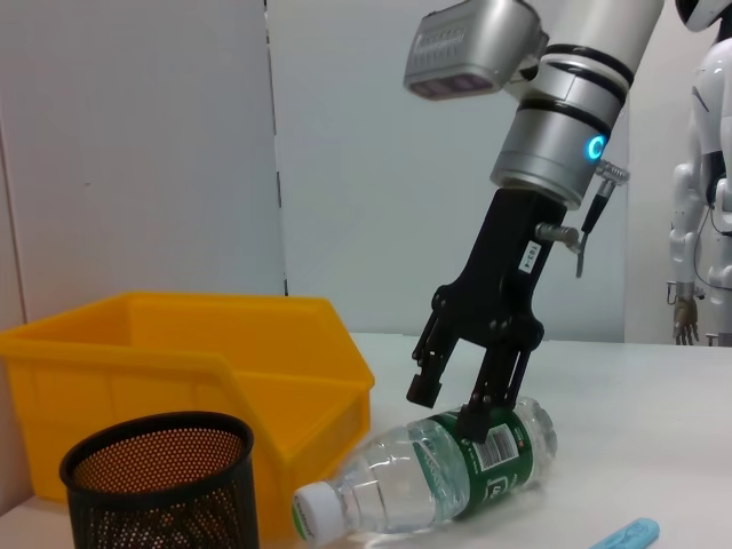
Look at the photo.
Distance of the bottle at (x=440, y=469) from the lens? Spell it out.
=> sixteen inches
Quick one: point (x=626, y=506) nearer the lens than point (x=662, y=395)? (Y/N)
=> Y
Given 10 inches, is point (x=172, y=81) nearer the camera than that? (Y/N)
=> N
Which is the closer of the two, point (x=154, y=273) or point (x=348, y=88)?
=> point (x=154, y=273)
